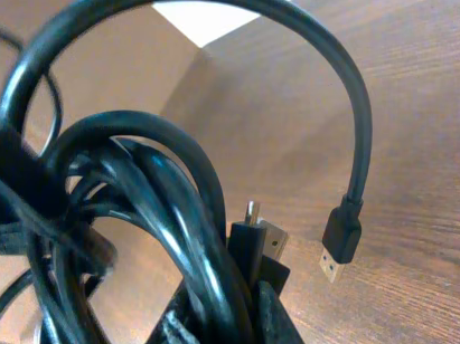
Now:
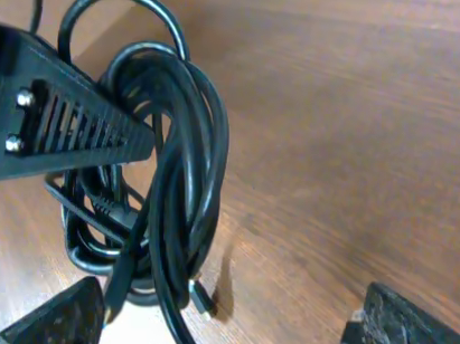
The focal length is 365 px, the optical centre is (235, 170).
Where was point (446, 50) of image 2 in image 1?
[454, 9]
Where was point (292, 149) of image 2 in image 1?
[336, 152]
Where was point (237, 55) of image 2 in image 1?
[262, 99]
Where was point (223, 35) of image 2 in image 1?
[246, 90]
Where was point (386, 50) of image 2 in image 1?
[396, 35]
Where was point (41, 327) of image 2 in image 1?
on the gripper
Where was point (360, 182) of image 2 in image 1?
[414, 153]
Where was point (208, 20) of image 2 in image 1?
[230, 85]
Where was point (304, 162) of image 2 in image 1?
[352, 159]
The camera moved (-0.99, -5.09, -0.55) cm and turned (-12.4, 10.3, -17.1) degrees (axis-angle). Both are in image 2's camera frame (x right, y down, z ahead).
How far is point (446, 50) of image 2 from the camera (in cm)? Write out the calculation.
In image 1: (454, 9)
Lens distortion: small
With the camera's turn undone = (454, 9) rotated by (12.4, -10.3, 17.1) degrees = (438, -7)
Shift in y = -7 - 50 = -57 px
Pixels from centre = -7 - 170 = -177 px
Depth = (focal length × move down - pixels from centre × move ahead) / shift = (365 × (-5.09) - (-177) × (-0.55)) / (-57) = (-1857.85 - 97.35) / (-57) = -1955.2 / (-57) = 34.3 cm
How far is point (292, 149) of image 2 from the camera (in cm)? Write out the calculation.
In image 1: (336, 152)
Lens distortion: small
With the camera's turn undone = (336, 152) rotated by (12.4, -10.3, 17.1) degrees = (283, 95)
Shift in y = 95 - 149 = -54 px
Pixels from centre = 95 - 170 = -75 px
Depth = (focal length × move down - pixels from centre × move ahead) / shift = (365 × (-5.09) - (-75) × (-0.55)) / (-54) = (-1857.85 - 41.25) / (-54) = -1899.1 / (-54) = 35.2 cm
